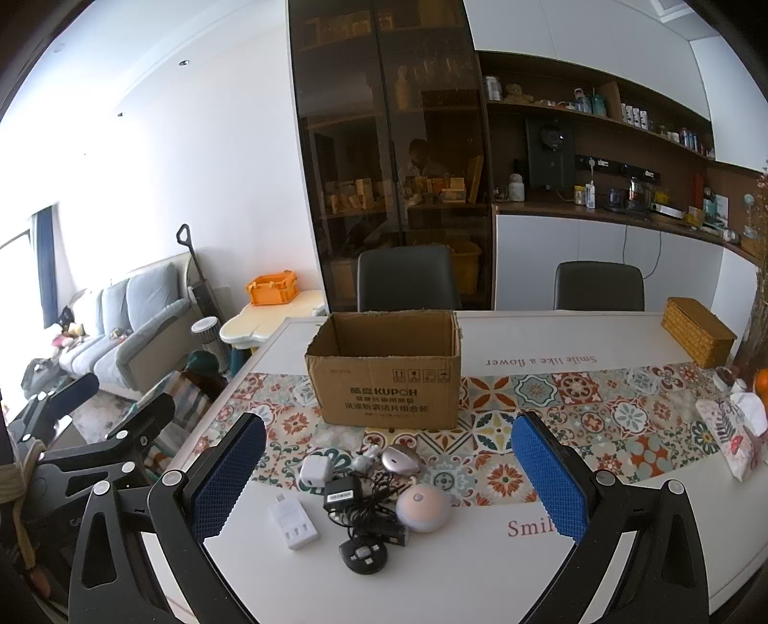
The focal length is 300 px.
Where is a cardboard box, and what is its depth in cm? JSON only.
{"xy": [379, 369], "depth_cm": 42.1}
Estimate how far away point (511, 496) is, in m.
0.343
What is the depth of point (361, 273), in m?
1.151
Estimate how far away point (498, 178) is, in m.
1.353
